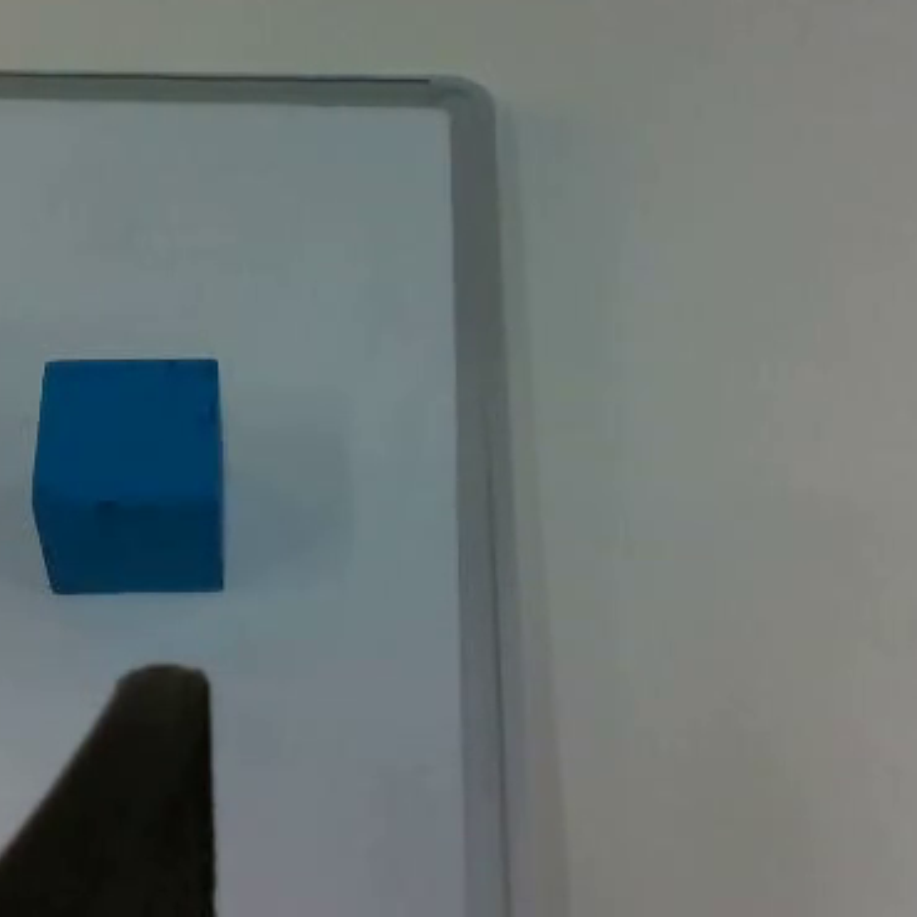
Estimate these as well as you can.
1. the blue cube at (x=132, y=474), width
approx. 0.049 m
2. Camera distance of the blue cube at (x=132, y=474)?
approx. 0.393 m
